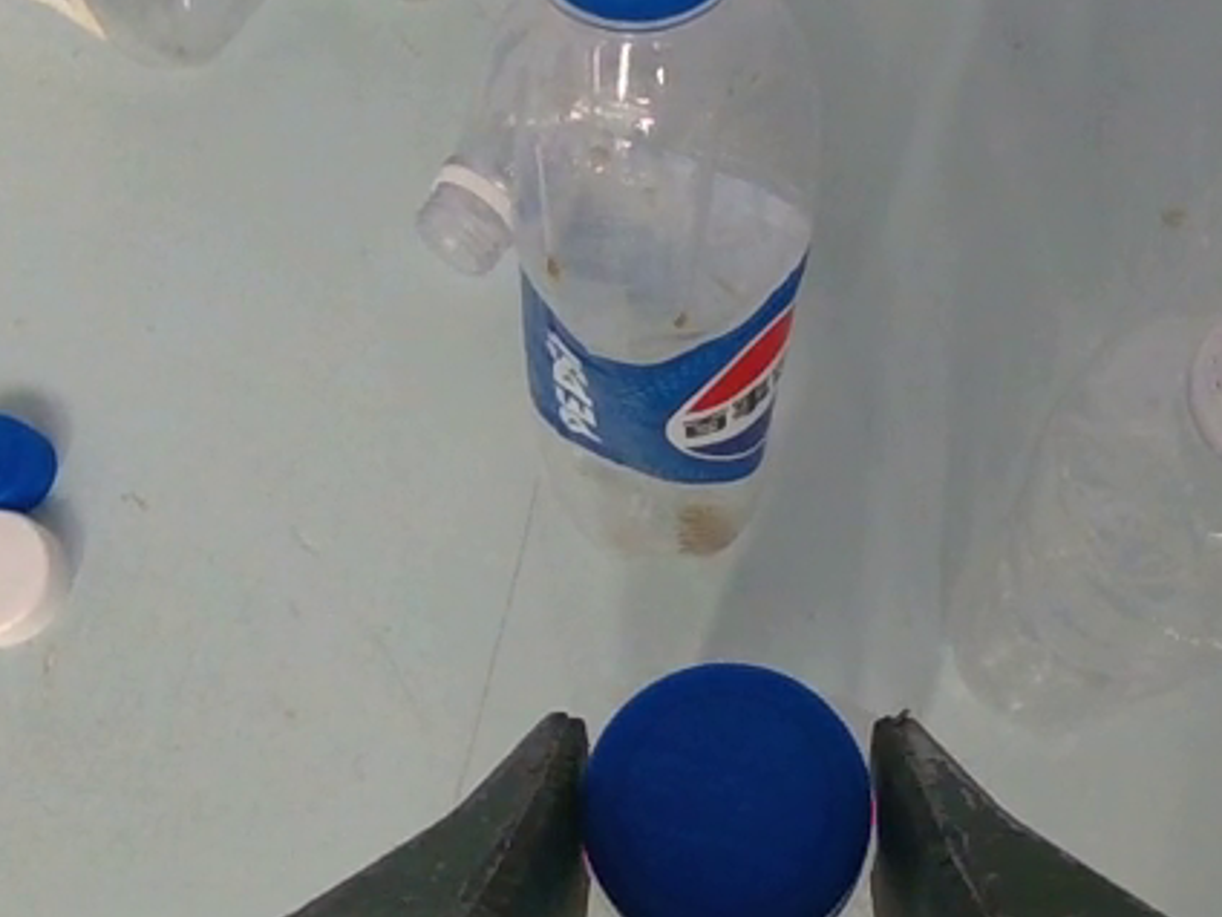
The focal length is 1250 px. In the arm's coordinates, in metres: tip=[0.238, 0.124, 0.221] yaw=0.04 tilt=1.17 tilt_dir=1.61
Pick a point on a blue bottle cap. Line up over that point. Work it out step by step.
Blue bottle cap: at (727, 805)
Spot straight below the gripper: (730, 744)
Error right in the picture ≈ 0.000 m
Error up in the picture ≈ -0.010 m
Picture right, in the arm's axes = (cos(yaw), sin(yaw)) = (cos(0.04), sin(0.04)) = (0.999, 0.040)
Picture up, in the arm's axes = (-sin(yaw), cos(yaw)) = (-0.040, 0.999)
Move = error right * picture right + error up * picture up = 0.000 * (0.999, 0.040) + (-0.010) * (-0.040, 0.999) = (0.000, -0.010) m
New position = tip + move = (0.238, 0.124) + (0.000, -0.010) = (0.238, 0.114) m
Length of the move = sqrt(0.000^2 + (-0.010)^2) = 0.010 m
Lined up before moving (within 0.02 m)? 0.010 < 0.02, so yes
